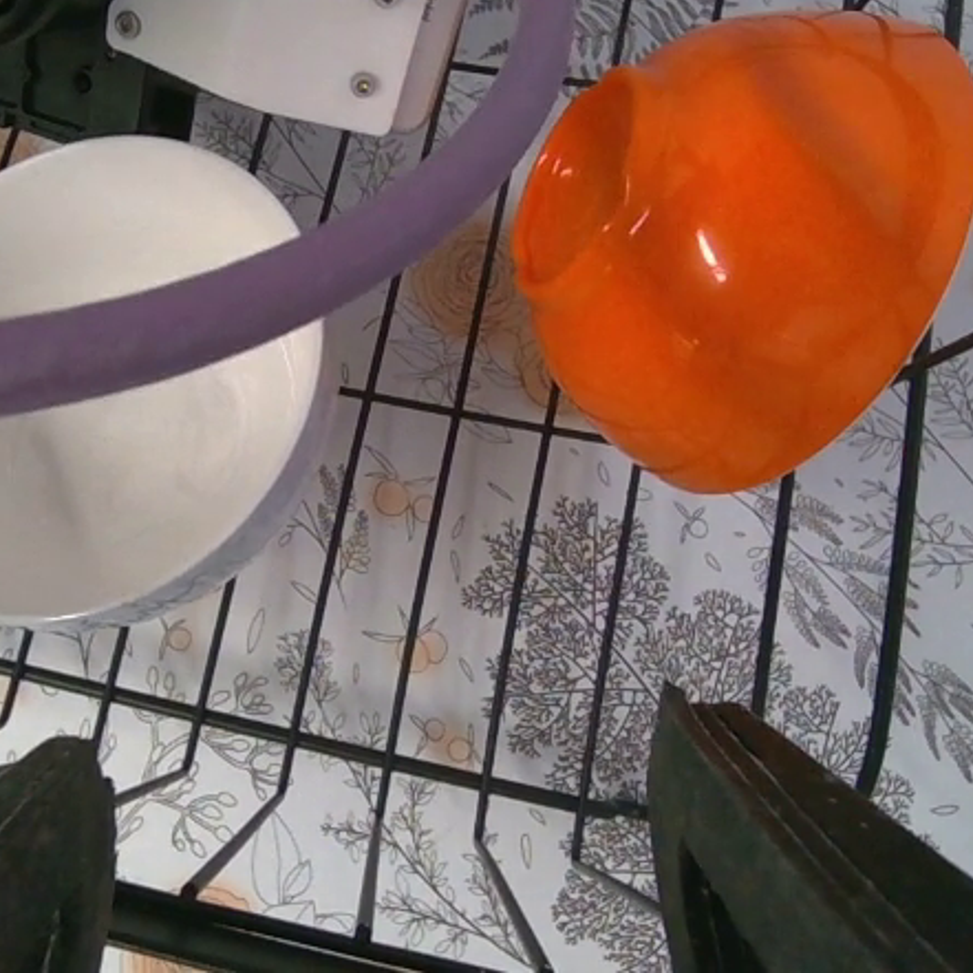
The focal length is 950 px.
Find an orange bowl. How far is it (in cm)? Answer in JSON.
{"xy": [757, 177], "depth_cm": 18.7}
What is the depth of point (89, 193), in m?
0.236
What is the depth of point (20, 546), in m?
0.234
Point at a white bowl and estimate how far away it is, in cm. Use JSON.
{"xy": [146, 217], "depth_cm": 23.5}
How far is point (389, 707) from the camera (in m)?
0.278
